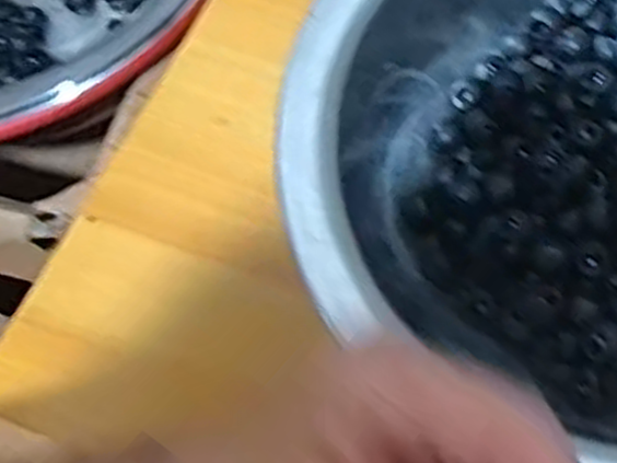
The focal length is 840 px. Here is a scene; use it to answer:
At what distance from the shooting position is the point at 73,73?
0.51 metres

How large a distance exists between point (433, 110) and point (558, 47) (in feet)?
0.23

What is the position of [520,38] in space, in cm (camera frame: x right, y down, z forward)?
(10.7, -9.7, 40.6)

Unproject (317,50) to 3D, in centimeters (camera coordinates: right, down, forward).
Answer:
(0.6, -7.4, 34.9)

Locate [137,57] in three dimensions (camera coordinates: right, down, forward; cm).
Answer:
(-9.2, -10.1, 51.0)

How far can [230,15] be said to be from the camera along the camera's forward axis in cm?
48.1

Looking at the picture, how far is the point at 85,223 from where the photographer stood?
1.478 ft

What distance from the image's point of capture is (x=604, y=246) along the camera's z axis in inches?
13.74

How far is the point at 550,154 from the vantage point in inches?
14.57

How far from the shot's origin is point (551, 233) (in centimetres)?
36.3

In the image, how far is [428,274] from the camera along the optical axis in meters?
0.38

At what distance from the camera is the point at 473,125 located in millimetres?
393

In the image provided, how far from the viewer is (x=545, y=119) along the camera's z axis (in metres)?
0.38
